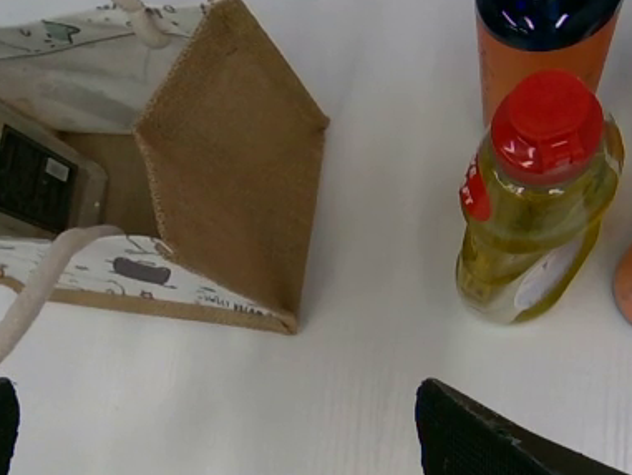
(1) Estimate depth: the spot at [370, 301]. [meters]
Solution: I'd say 0.396 m.
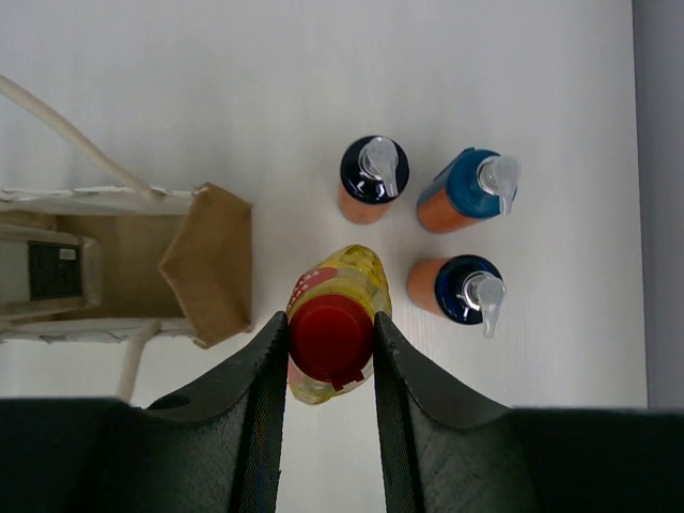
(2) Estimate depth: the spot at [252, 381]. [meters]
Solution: I'd say 0.082 m.
